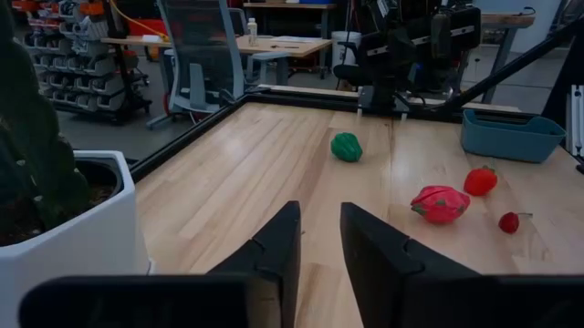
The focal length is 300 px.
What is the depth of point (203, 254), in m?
0.340
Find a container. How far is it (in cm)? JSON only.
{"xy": [526, 142], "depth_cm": 52.3}
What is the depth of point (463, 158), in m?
0.550
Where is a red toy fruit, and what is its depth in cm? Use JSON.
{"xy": [441, 204], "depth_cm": 36.8}
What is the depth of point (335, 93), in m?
0.860
